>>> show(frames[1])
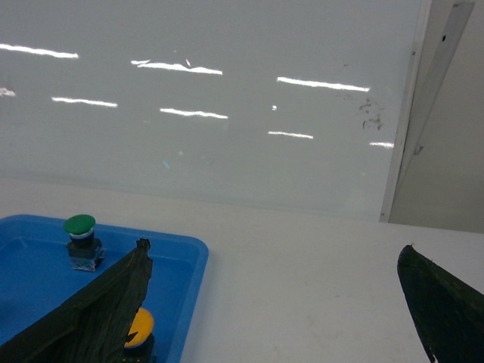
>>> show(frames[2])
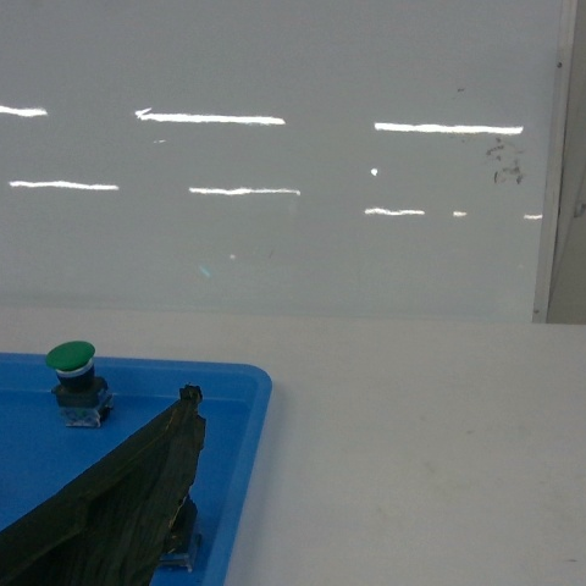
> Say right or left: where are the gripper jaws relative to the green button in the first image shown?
right
